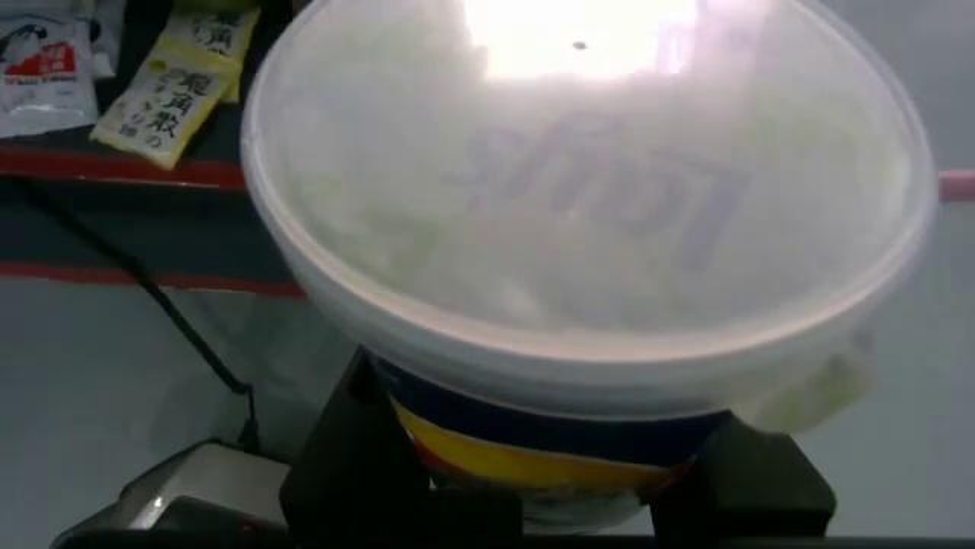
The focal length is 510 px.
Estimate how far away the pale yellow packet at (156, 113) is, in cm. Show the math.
Physical size ≈ 18.5 cm
Opposite edges: (130, 152), (200, 50)
Size in the image = √((200 - 130)² + (152 - 50)²) = 124 px
Depth = focal length · physical size / size in the image = 510 · 18.5 / 124 = 76.1 cm
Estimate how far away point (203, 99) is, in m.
0.720
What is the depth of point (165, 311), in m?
1.123
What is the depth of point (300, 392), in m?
1.114
